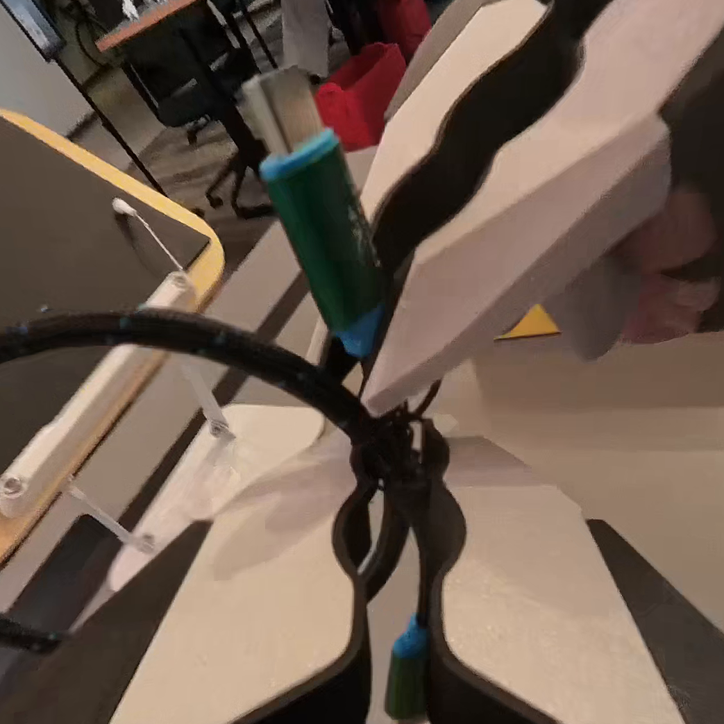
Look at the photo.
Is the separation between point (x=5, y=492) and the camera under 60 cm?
yes
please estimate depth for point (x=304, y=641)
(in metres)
about 0.068 m
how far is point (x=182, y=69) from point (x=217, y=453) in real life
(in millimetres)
about 3027 mm
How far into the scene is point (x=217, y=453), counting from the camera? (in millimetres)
about 576 mm
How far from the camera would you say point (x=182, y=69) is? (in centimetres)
about 313.0 cm
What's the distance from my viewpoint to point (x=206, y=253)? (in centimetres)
about 50.1 cm
